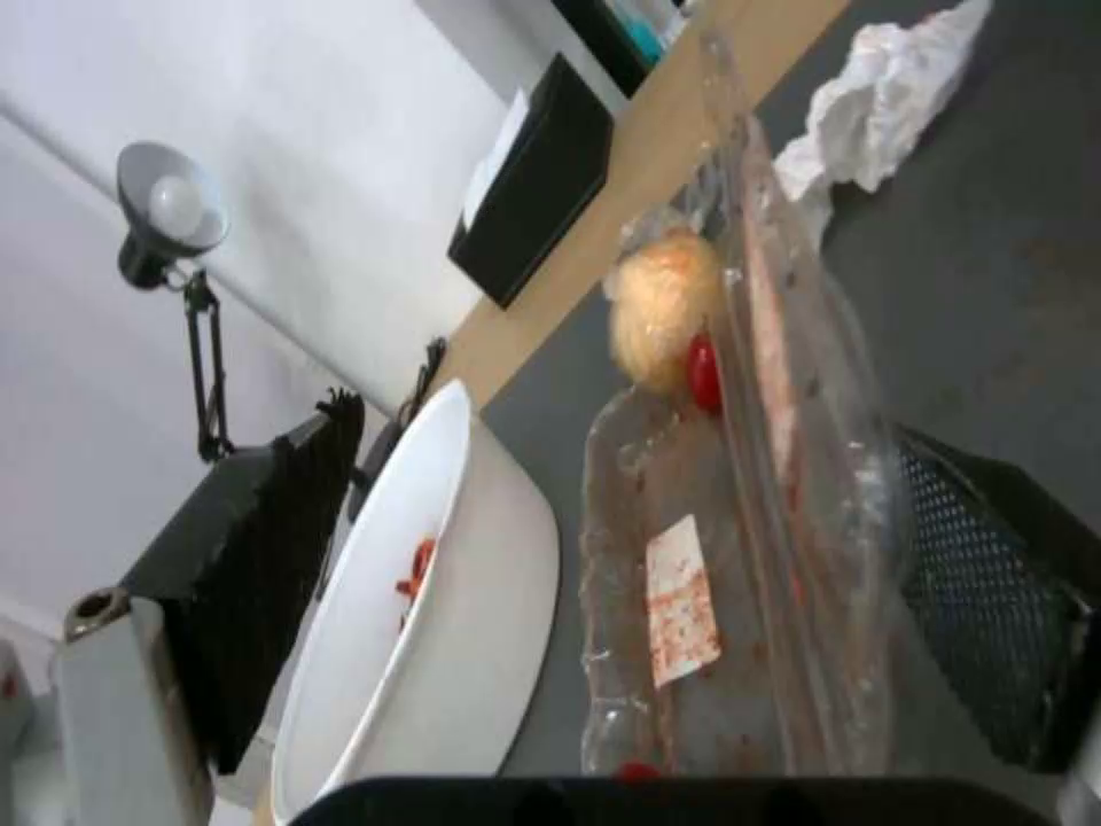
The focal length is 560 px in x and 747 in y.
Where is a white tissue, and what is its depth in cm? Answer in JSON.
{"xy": [869, 116], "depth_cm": 25.9}
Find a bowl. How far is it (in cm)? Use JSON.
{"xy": [422, 698], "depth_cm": 28.7}
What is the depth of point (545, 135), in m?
0.62
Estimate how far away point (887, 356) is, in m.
0.23
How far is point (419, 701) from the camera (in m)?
0.29
